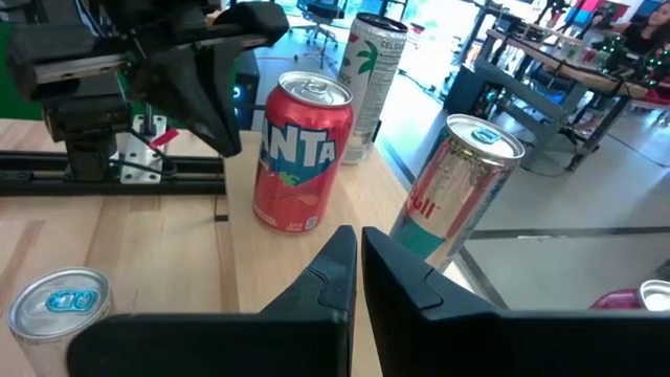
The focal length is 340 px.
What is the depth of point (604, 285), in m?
1.921
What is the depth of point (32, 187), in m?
0.429
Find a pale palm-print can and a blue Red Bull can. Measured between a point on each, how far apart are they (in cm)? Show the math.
Pale palm-print can: pixel (378, 35), depth ≈ 31.3 cm
Blue Red Bull can: pixel (475, 155), depth ≈ 20.1 cm
Offset in the image plane ≈ 12.8 cm
Depth offset = 31.3 - 20.1 = 11.2 cm
Straight-line distance = √(offset in the image plane² + depth offset²) = √(12.8² + 11.2²) = 17.0 cm
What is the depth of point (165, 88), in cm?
22.4
